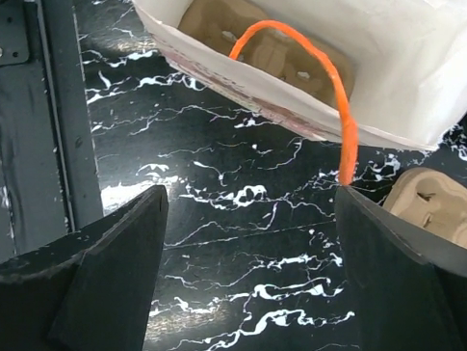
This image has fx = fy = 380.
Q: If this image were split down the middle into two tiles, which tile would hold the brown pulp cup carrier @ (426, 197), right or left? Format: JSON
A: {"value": "right"}
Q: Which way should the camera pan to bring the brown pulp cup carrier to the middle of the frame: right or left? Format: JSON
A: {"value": "right"}
